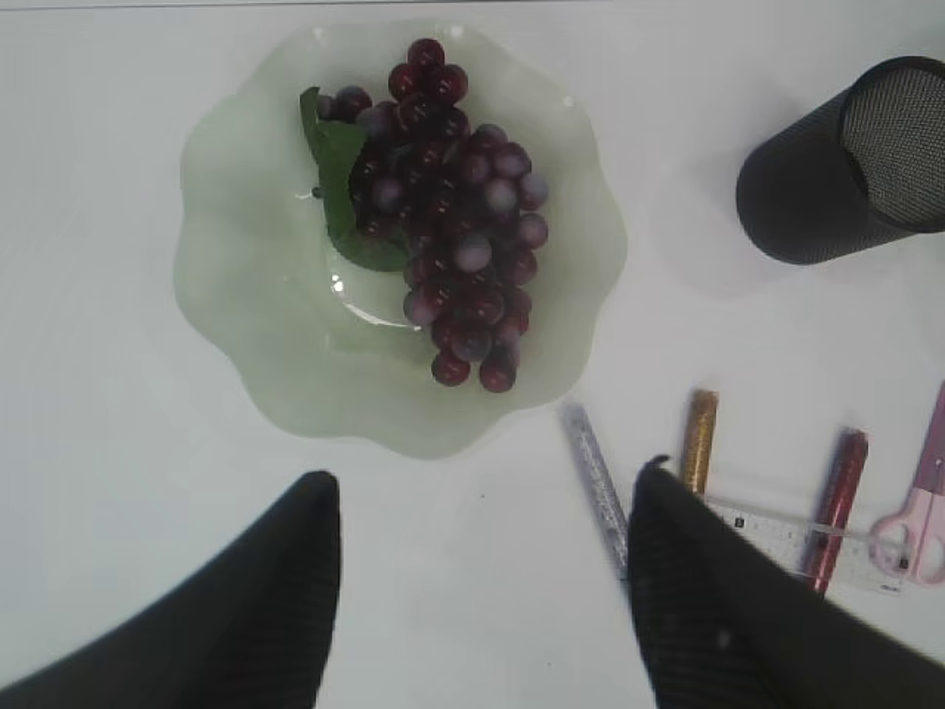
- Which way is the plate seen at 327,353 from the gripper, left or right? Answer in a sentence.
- Compared with the jaws, the plate is off to the left.
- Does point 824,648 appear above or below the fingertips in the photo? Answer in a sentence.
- In the photo, point 824,648 is below the fingertips.
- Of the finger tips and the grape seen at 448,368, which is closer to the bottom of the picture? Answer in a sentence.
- The finger tips are closer to the bottom edge than the grape seen at 448,368.
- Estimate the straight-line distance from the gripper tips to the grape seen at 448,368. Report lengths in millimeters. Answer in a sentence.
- The grape seen at 448,368 sits 219 millimeters from the gripper's fingertips.
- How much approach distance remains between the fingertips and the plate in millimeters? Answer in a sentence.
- The axial distance from the jaws to the plate is 254 millimeters.
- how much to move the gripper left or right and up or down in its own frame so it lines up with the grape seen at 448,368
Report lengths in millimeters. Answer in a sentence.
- Aligning the claw with the grape seen at 448,368 in the gripper frame takes 15 millimeters left and 65 millimeters down.
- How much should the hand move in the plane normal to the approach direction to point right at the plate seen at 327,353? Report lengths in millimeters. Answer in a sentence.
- The sideways and vertical offset from the gripper's axis to the plate seen at 327,353 is 81 millimeters left and 77 millimeters down.
